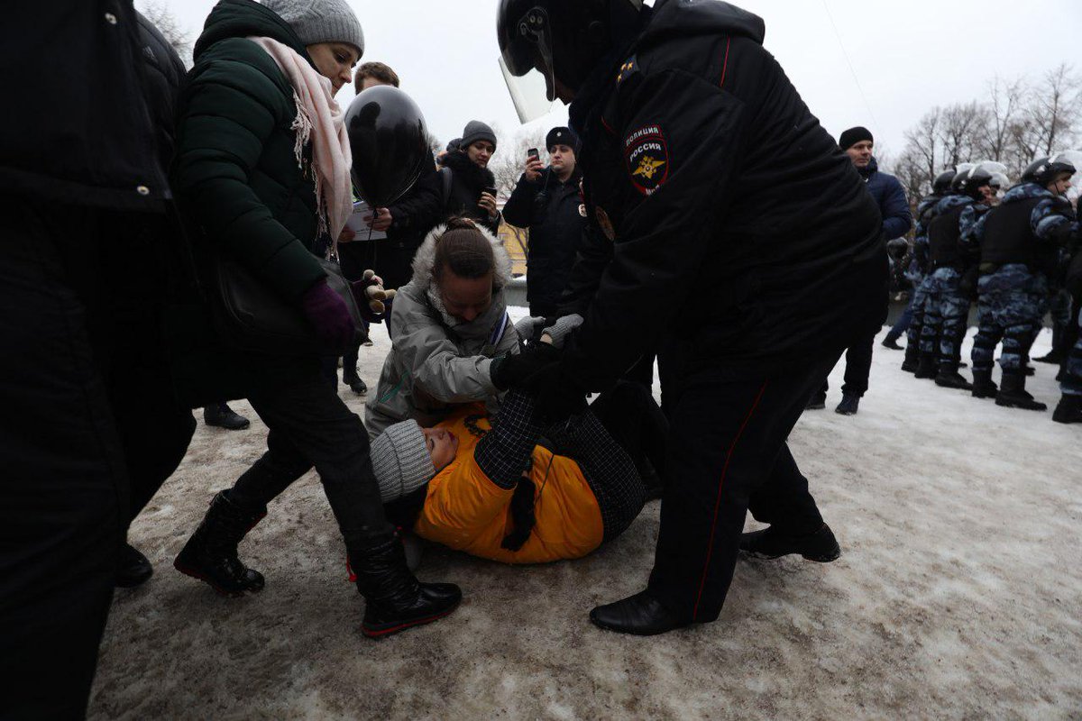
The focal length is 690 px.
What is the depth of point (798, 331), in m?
1.604
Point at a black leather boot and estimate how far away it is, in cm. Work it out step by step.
Position in the image: (396, 590)
Edges: (346, 543), (437, 619)
Size in the image = √((437 − 346)² + (619 − 543)²) = 119 px
Actual size ≈ 29.3 cm
Depth = focal length × actual size ÷ size in the image = 690 × 29.3 ÷ 119 = 169.9 cm
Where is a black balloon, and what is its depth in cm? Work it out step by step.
Position in the image: (386, 144)
Edges: (384, 86), (386, 205)
Size in the image = √((386 − 384)² + (205 − 86)²) = 119 px
Actual size ≈ 36.4 cm
Depth = focal length × actual size ÷ size in the image = 690 × 36.4 ÷ 119 = 211.1 cm
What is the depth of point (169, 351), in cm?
139.4
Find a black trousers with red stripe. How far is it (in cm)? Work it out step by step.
Position in the image: (729, 477)
Edges: (677, 613), (768, 373)
Size in the image = √((768 − 677)² + (613 − 373)²) = 257 px
Actual size ≈ 63.7 cm
Depth = focal length × actual size ÷ size in the image = 690 × 63.7 ÷ 257 = 171.0 cm
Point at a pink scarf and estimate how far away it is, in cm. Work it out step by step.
Position in the image: (321, 136)
Edges: (291, 48), (336, 247)
Size in the image = √((336 − 291)² + (247 − 48)²) = 204 px
Actual size ≈ 47.3 cm
Depth = focal length × actual size ÷ size in the image = 690 × 47.3 ÷ 204 = 160.0 cm
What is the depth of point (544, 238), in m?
3.823
